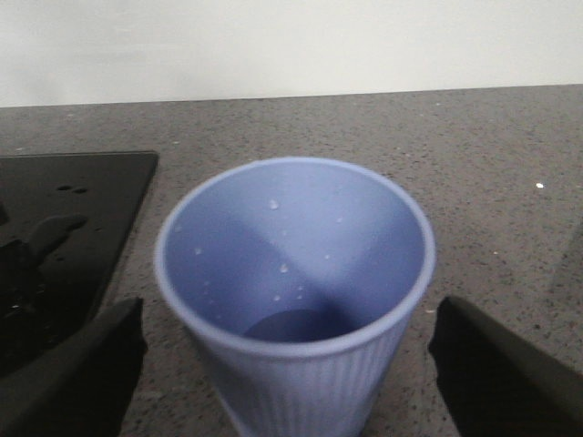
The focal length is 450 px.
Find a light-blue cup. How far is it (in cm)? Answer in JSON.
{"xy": [294, 261], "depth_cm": 19.0}
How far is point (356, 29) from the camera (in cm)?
41.0
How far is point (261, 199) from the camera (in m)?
0.172
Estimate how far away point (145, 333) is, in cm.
24.1
